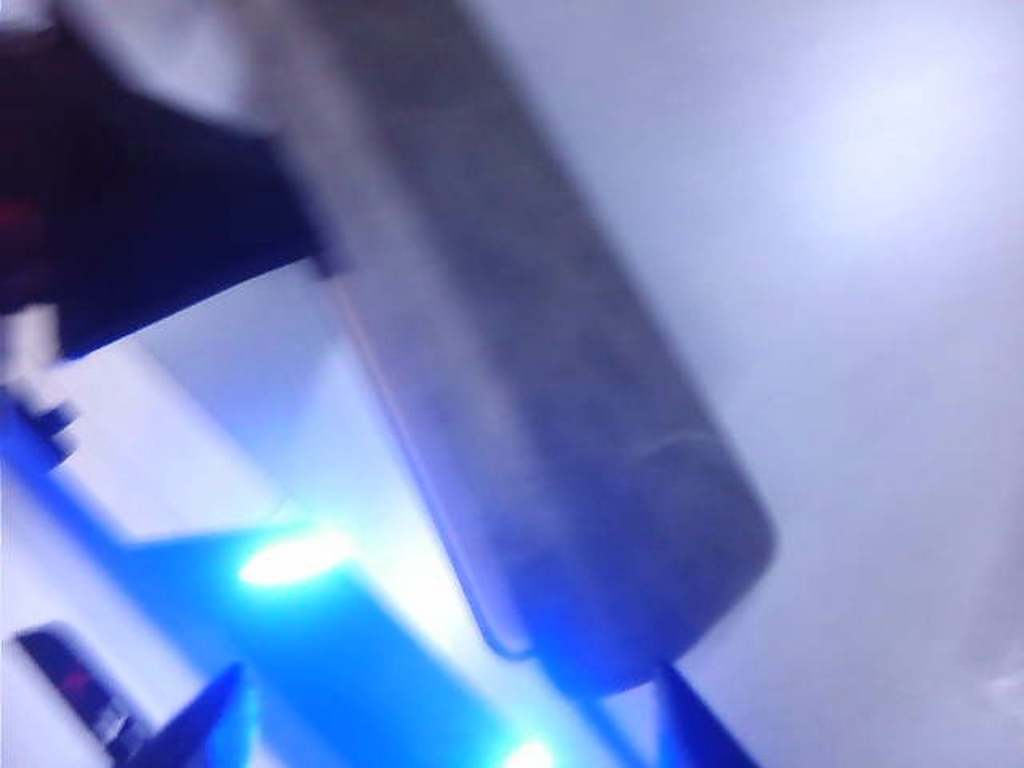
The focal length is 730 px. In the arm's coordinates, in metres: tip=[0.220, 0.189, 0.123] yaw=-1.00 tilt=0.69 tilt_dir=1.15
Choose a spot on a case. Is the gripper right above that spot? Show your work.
Case: at (640, 530)
Going straight down, the gripper lands at: (621, 552)
Error right in the picture ≈ 0.004 m
Error up in the picture ≈ 0.005 m
Picture right, in the arm's axes = (cos(yaw), sin(yaw)) = (cos(-1.00), sin(-1.00)) = (0.540, -0.841)
Picture up, in the arm's axes = (-sin(yaw), cos(yaw)) = (0.841, 0.540)
Move = error right · picture right + error up · picture up = 0.004 · (0.540, -0.841) + 0.005 · (0.841, 0.540) = (0.006, -0.001) m
Goal = tip + move = (0.220, 0.189) + (0.006, -0.001) = (0.226, 0.188) m
Distance to move = √(0.006² + (-0.001)²) = 0.006 m
Lined up (within 0.02 m)? 0.006 < 0.02, so yes
